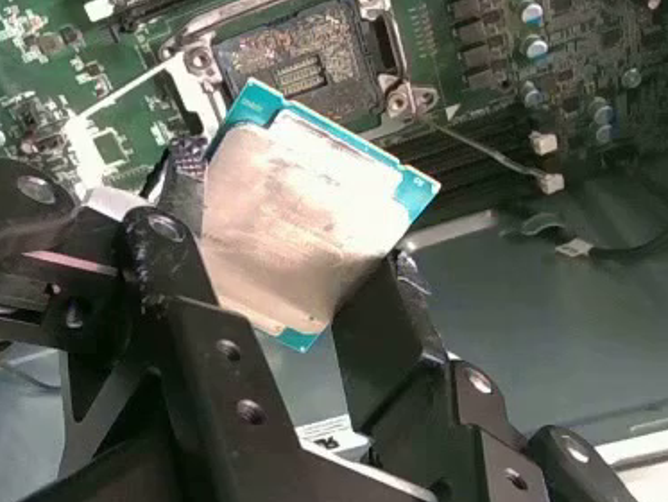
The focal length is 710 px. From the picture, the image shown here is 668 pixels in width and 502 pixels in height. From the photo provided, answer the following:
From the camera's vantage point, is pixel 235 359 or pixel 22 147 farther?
pixel 22 147

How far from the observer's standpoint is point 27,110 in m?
0.291

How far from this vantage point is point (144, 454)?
0.073m

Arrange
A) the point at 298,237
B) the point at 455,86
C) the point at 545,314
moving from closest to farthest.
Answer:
the point at 298,237 → the point at 545,314 → the point at 455,86

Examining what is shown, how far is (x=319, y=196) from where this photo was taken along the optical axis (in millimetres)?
137

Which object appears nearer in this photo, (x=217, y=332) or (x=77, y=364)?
(x=217, y=332)

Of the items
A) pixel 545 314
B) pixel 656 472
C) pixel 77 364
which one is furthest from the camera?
pixel 545 314

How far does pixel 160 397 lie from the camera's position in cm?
8.6

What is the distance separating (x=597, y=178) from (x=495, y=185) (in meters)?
0.045

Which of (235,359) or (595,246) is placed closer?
(235,359)

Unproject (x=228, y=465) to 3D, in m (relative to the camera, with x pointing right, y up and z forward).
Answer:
(-0.010, -0.021, 0.069)

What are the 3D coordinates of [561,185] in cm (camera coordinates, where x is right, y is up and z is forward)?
(9.6, 2.8, 32.1)

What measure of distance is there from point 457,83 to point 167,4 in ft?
0.404

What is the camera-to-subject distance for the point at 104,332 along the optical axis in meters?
0.109

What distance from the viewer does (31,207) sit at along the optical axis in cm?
9.4

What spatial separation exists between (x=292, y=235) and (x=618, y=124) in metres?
0.234

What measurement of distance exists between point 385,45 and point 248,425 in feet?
0.798

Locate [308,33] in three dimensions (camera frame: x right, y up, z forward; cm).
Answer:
(-1.1, 8.6, 28.7)

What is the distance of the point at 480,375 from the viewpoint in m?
0.123

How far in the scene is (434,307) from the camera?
1.010 feet

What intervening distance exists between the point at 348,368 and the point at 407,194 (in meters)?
0.036

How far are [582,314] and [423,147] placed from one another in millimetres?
97

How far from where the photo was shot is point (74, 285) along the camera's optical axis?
10.4cm
